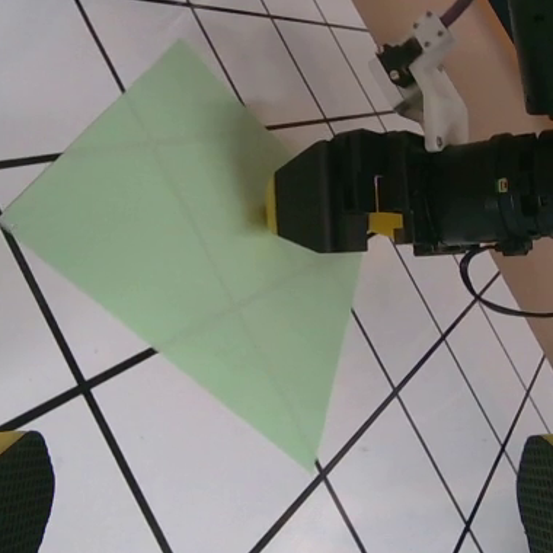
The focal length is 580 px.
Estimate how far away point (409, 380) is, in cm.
40.2
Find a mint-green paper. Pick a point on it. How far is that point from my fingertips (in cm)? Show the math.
Where the fingertips would meet: pixel (285, 460), depth ≈ 9.4 cm
Mint-green paper: pixel (144, 214), depth ≈ 29.0 cm
Forward = object depth - fingertip depth = 29.0 - 9.4 = 19.6 cm
Right of the fingertips ≈ -6.8 cm
Down from the fingertips ≈ -5.2 cm
Straight-line distance = √(forward² + right² + down²) = √(19.6² + (-6.8)² + (-5.2)²) = 21.4 cm
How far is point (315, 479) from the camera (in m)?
0.299
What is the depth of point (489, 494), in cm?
41.6
